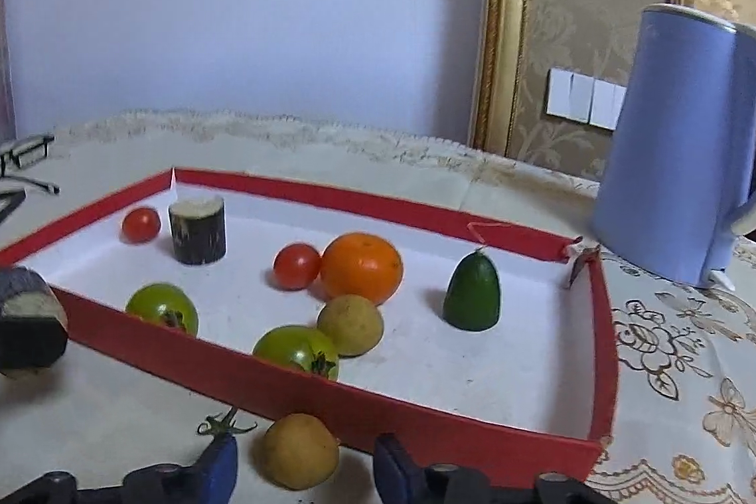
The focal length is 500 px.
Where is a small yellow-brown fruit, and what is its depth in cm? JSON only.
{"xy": [299, 451], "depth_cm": 15.9}
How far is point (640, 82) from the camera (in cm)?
31.1
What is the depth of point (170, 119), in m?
0.737
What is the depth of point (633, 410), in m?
0.203
